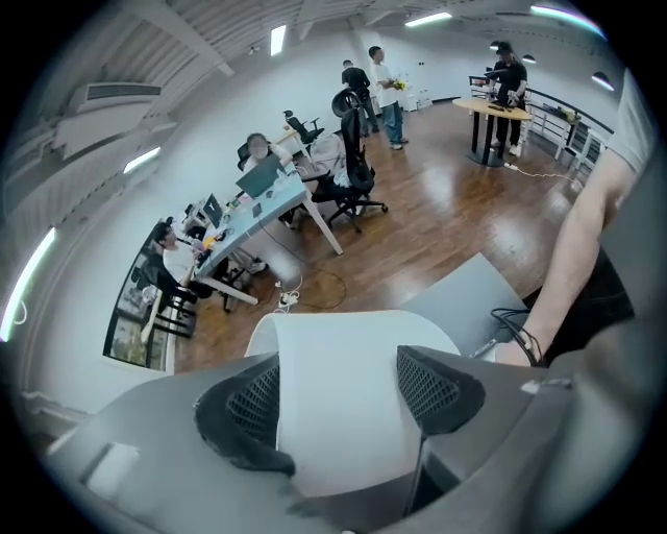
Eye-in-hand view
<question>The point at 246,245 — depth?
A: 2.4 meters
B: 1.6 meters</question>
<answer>A: 2.4 meters</answer>
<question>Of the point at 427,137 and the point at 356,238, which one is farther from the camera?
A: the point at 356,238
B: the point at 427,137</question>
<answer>B: the point at 427,137</answer>
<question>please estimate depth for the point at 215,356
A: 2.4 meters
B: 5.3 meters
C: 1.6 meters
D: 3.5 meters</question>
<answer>C: 1.6 meters</answer>
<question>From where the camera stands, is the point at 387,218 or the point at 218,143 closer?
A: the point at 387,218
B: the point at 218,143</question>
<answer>A: the point at 387,218</answer>
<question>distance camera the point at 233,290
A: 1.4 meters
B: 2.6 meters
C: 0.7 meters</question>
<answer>A: 1.4 meters</answer>
